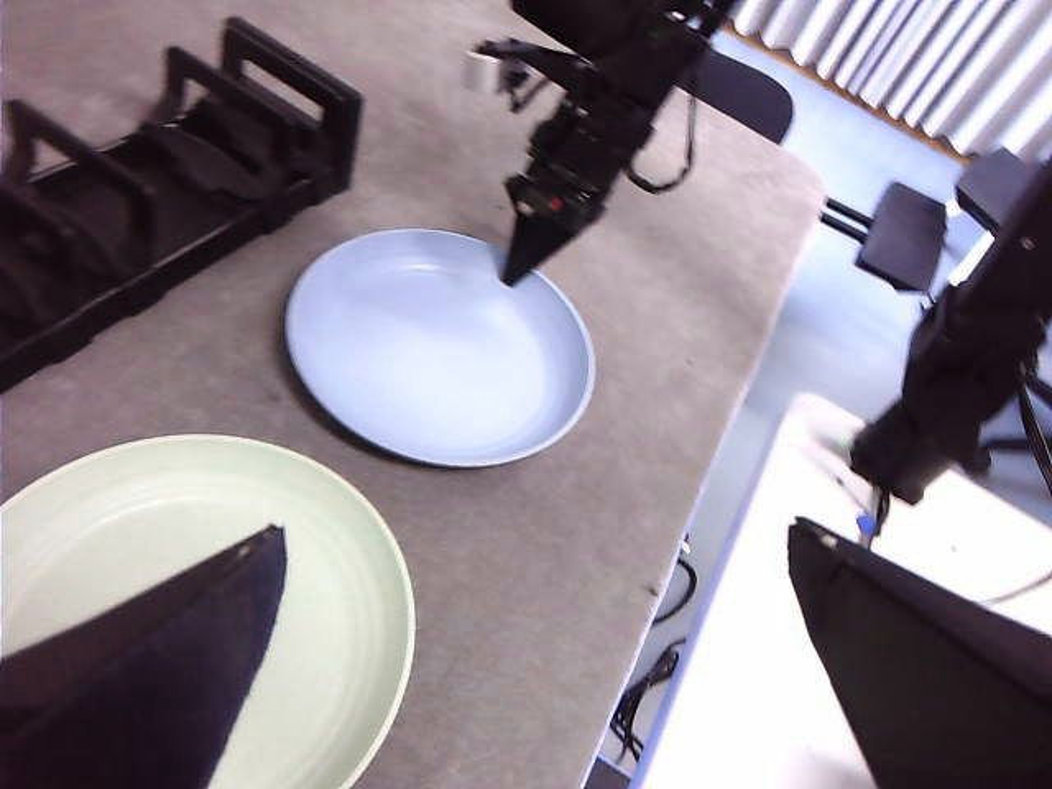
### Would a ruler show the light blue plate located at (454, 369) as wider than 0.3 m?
No.

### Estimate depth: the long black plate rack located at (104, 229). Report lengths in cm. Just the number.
46.5

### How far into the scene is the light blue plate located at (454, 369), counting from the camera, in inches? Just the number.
19.8

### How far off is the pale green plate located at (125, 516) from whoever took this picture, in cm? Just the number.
36.6

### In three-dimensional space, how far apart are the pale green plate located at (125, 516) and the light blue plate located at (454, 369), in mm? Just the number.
213

